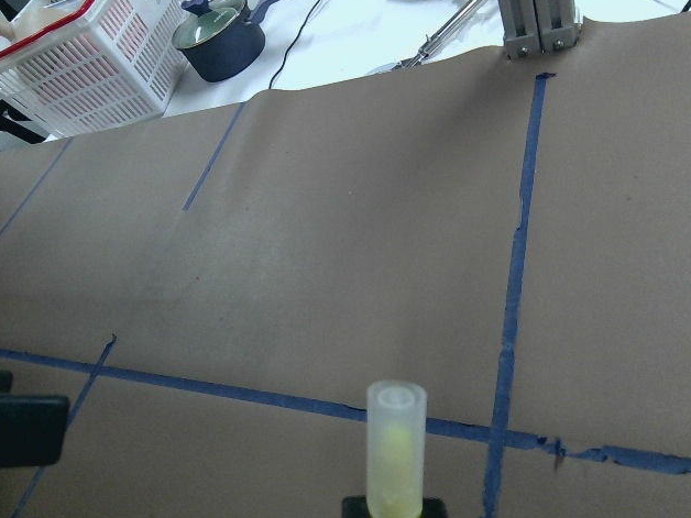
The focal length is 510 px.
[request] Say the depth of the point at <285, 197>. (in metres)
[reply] I'd say 0.550 m.
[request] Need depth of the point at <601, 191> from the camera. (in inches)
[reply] About 15.1 in.
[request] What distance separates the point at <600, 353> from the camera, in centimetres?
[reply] 31.9 cm.
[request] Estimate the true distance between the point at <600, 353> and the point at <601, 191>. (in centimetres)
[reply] Roughly 13.3 cm.
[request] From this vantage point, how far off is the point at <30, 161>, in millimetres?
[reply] 946 mm, roughly.
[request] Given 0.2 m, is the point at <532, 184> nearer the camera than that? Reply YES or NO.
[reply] NO.
